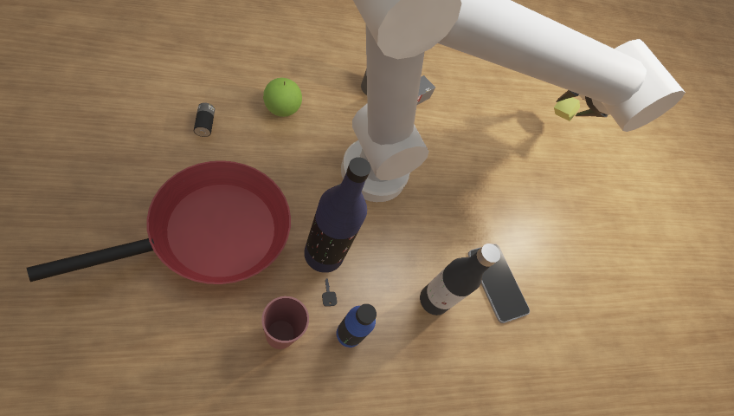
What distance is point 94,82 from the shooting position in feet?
3.049

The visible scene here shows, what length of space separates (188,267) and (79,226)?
0.643 feet

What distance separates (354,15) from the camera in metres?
1.210

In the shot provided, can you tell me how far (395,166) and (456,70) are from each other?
478 mm

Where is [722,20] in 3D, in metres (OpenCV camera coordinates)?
(1.276, -0.673, 1.667)

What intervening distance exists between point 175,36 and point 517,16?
76.5 centimetres

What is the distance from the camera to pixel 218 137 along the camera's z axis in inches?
36.94

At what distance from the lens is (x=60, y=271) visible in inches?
27.20

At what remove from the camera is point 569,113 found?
1072 mm

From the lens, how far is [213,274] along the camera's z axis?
802 mm

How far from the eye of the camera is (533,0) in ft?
4.724

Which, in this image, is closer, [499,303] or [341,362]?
[341,362]

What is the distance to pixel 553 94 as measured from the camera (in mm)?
1250

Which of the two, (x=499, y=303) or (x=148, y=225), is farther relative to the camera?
(x=499, y=303)

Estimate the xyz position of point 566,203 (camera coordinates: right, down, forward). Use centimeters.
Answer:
(46.3, -1.1, 107.8)

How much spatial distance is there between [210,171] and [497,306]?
0.603m

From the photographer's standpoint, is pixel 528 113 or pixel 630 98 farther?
pixel 528 113
